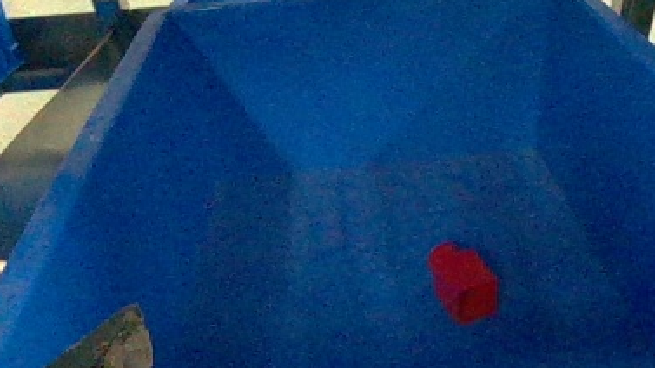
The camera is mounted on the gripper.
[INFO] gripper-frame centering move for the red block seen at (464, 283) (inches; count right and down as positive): [+1.8, +9.2]
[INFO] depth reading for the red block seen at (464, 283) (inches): 18.8
